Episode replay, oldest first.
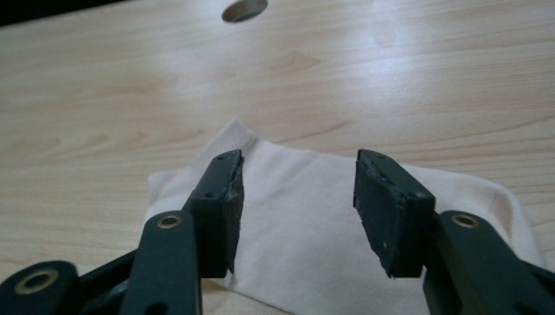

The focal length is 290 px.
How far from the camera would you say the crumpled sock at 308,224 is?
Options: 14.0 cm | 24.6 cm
14.0 cm
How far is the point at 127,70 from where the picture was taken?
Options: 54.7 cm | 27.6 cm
27.6 cm
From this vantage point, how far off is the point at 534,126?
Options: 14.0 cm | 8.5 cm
14.0 cm
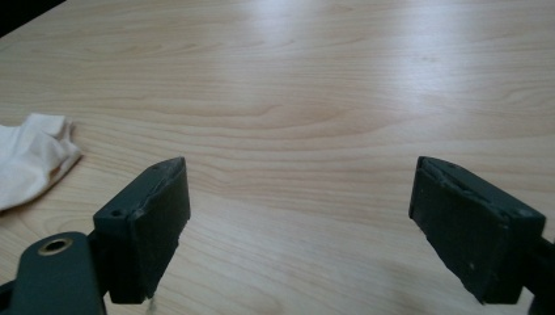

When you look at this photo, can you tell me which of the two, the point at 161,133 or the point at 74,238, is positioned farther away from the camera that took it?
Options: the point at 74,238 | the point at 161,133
the point at 161,133
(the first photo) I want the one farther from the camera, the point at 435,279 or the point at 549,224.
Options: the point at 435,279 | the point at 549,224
the point at 549,224
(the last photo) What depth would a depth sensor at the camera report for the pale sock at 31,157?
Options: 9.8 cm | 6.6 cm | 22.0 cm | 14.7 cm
22.0 cm
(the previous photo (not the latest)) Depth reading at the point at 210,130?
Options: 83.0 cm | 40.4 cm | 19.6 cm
19.6 cm
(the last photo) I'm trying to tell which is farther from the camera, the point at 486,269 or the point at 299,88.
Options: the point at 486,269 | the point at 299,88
the point at 299,88
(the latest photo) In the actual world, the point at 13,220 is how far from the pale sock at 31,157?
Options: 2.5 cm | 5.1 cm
5.1 cm
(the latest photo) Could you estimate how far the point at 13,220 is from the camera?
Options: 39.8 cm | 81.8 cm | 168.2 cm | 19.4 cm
19.4 cm
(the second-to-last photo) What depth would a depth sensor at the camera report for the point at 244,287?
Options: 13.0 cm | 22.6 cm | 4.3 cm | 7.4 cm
13.0 cm
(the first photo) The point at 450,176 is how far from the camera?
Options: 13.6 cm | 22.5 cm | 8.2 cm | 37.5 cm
13.6 cm
